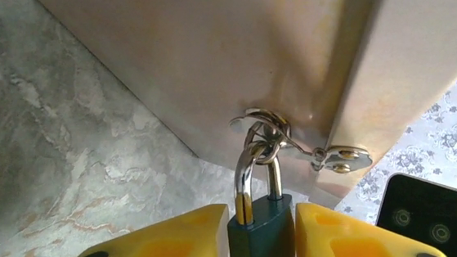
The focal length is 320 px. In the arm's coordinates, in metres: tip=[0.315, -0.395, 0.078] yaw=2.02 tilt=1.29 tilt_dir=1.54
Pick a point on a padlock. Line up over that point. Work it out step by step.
Padlock: at (261, 256)
Where the gripper would land: (261, 221)
Offset right in the image ≈ -0.011 m
Offset up in the image ≈ 0.007 m, ignoring height (the point only appears below the landing spot because of the viewpoint)
Image right, in the arm's axes = (cos(yaw), sin(yaw)) = (cos(2.02), sin(2.02)) = (-0.434, 0.901)
Image up, in the arm's axes = (-sin(yaw), cos(yaw)) = (-0.901, -0.434)
Move = offset right × image right + offset up × image up = -0.011 × (-0.434, 0.901) + 0.007 × (-0.901, -0.434) = (-0.002, -0.013) m
Target = tip + move = (0.315, -0.395) + (-0.002, -0.013) = (0.313, -0.408) m
Length of the move = √((-0.002)² + (-0.013)²) = 0.013 m
Lined up already (within 0.02 m)? 0.013 < 0.02, so yes
